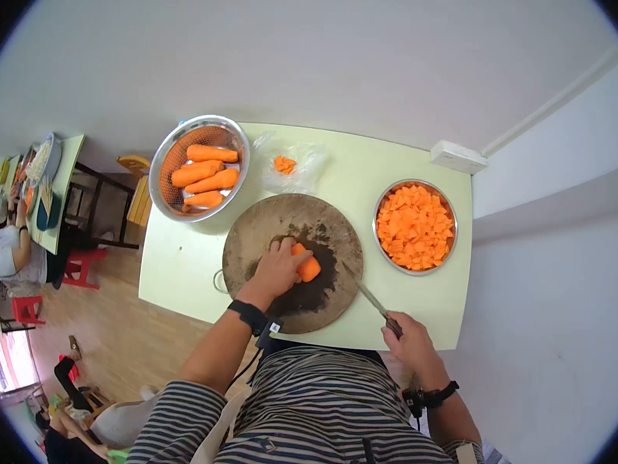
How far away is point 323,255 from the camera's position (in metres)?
0.549

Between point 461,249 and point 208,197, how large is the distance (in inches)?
27.32

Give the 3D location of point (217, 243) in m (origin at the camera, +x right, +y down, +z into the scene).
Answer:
(-0.237, 0.031, 0.586)

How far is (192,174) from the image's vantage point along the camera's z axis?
1.841ft

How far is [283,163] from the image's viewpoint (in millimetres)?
603

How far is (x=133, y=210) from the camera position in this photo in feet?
3.360

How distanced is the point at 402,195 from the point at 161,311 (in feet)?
4.510

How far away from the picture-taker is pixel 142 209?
1.047 metres

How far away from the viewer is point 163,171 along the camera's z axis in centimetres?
55.4

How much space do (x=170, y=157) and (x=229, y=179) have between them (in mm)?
200

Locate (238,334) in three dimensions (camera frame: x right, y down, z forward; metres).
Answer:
(-0.114, 0.166, 0.348)

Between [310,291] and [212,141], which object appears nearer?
[310,291]

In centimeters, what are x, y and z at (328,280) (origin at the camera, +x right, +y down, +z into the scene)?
(4.4, 11.2, 54.1)

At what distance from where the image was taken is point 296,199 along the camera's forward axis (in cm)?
56.5

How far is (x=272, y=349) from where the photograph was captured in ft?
1.906

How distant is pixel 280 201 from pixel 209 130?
29.8 centimetres

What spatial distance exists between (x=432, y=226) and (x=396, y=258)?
0.426 feet

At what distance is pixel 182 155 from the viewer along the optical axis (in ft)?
1.945

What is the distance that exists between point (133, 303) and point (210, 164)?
1.285 meters
